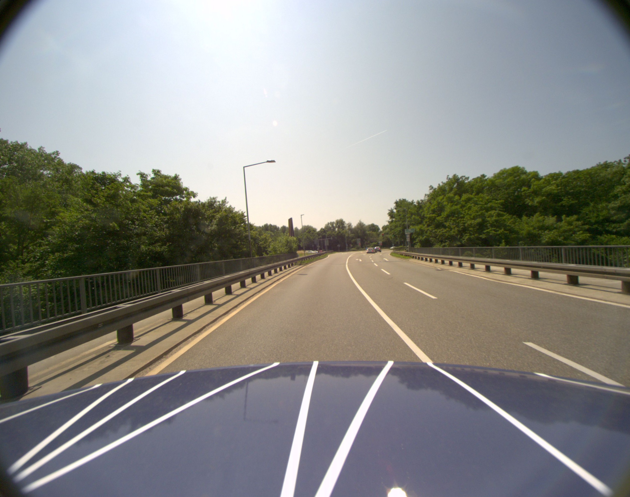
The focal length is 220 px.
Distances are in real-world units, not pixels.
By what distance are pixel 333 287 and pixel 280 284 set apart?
3208 mm

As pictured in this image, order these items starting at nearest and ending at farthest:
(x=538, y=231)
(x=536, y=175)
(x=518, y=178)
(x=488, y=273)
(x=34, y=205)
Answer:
1. (x=488, y=273)
2. (x=34, y=205)
3. (x=538, y=231)
4. (x=536, y=175)
5. (x=518, y=178)

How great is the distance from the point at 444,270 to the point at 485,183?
2002 inches

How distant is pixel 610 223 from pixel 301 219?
53.1 metres

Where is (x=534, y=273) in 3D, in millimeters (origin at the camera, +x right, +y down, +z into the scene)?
(8125, 820, 8223)

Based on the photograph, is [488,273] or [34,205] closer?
[488,273]

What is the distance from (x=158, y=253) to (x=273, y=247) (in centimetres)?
1530

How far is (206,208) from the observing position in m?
16.9

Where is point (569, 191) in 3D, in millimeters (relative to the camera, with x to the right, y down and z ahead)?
(51196, -12041, 44781)

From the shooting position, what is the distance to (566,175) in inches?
1778

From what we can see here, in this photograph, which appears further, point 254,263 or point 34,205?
point 34,205

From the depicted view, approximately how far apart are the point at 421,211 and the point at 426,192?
18.5 m

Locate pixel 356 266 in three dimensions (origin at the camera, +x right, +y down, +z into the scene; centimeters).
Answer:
(303, 119, 1671)

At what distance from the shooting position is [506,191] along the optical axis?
44583 mm

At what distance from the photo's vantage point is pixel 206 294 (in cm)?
573

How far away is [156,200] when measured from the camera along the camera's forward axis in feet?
56.5

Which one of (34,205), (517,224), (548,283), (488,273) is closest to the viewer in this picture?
(548,283)

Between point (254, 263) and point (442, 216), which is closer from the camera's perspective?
point (254, 263)

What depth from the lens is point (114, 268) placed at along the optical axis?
42.2ft

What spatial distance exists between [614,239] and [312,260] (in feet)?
159

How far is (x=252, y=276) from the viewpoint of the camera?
9.32 meters

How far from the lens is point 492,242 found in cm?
2853

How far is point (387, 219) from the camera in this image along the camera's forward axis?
59330mm
